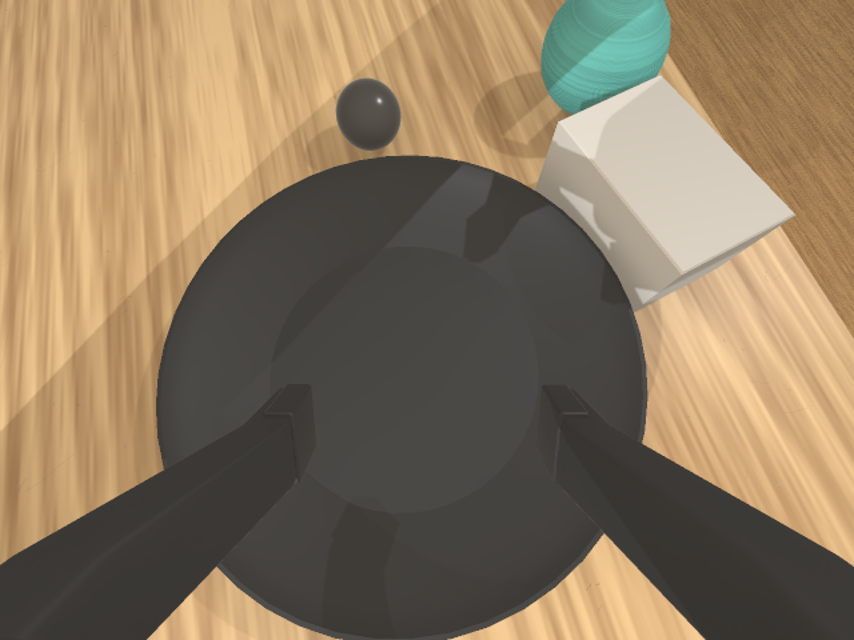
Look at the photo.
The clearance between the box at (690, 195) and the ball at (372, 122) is 8.7 centimetres.
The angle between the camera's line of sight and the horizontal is 71°.
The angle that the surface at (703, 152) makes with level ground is 0°.
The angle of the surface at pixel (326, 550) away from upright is 60°.
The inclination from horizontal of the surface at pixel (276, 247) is 33°.
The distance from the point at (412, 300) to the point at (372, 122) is 10.2 centimetres.
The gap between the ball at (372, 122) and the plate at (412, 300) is 2.2 centimetres.
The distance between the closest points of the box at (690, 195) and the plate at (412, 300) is 0.7 centimetres.
